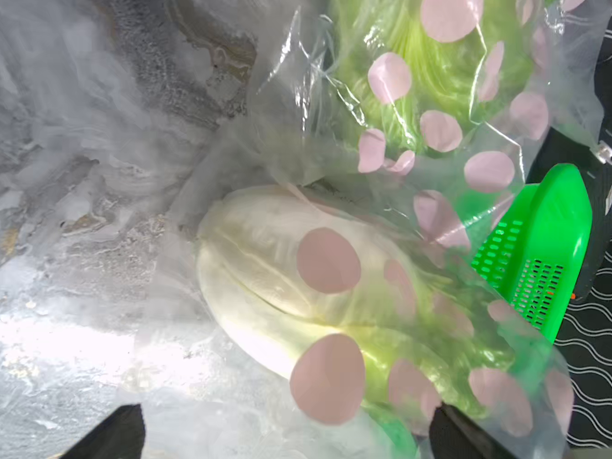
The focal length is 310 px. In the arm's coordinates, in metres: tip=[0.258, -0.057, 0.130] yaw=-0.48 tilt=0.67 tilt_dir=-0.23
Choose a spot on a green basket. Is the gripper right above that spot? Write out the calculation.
Green basket: at (507, 265)
Going straight down, the gripper lands at: (169, 288)
Error right in the image ≈ 0.284 m
Error up in the image ≈ -0.026 m, ignoring height (the point only appears above the landing spot because of the viewpoint)
Image right, in the arm's axes = (cos(yaw), sin(yaw)) = (cos(-0.48), sin(-0.48)) = (0.887, -0.462)
Image up, in the arm's axes = (-sin(yaw), cos(yaw)) = (0.462, 0.887)
Move = error right · image right + error up · image up = 0.284 · (0.887, -0.462) + (-0.026) · (0.462, 0.887) = (0.240, -0.154) m
Goal = tip + move = (0.258, -0.057) + (0.240, -0.154) = (0.498, -0.211) m
Length of the move = √(0.240² + (-0.154)²) = 0.285 m
Lined up (within 0.02 m)? 0.285 ≥ 0.02, so no
